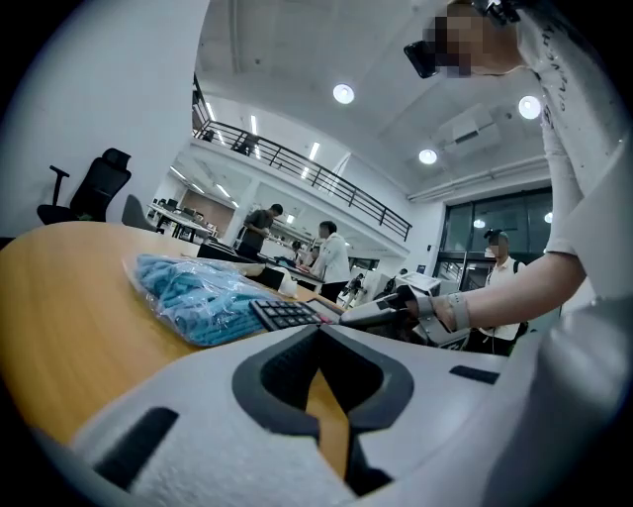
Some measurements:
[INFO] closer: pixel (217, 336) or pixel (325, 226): pixel (217, 336)
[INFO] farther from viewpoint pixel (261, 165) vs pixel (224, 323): pixel (261, 165)
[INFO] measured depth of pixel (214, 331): 14 cm
